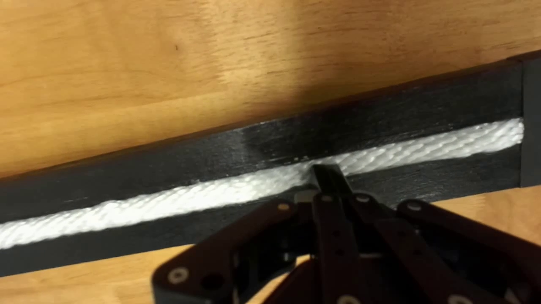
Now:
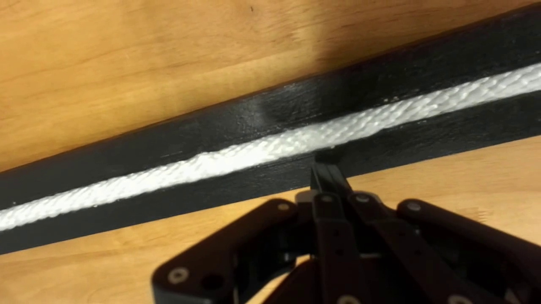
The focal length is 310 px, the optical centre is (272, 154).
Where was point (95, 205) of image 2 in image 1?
out of view
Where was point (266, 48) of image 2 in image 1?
[191, 88]
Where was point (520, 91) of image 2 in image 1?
[426, 156]
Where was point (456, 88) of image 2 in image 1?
[366, 149]
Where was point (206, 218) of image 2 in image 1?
[131, 257]
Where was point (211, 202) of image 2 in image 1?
[120, 250]
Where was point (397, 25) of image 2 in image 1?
[321, 75]
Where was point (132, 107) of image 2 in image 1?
[50, 138]
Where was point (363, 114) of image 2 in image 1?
[276, 168]
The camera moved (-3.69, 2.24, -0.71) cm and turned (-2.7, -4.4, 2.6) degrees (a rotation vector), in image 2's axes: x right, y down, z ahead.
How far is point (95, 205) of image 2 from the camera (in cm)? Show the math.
In image 1: out of view, so can't triangulate
Depth ≈ 23.0 cm
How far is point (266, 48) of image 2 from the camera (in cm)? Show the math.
In image 1: (191, 88)
Lens distortion: small
Without the rotation = (191, 88) rotated by (2.7, 4.4, -2.6) degrees = (212, 77)
Disparity in x = 212 - 266 = -54 px
Pixels from centre = 212 - 272 = -60 px
Depth = (focal length × move right - pixels from centre × move ahead) / disparity = (310 × (-3.69) - (-60) × (-0.71)) / (-54) = (-1143.9 - 42.6) / (-54) = -1186.5 / (-54) = 22.0 cm
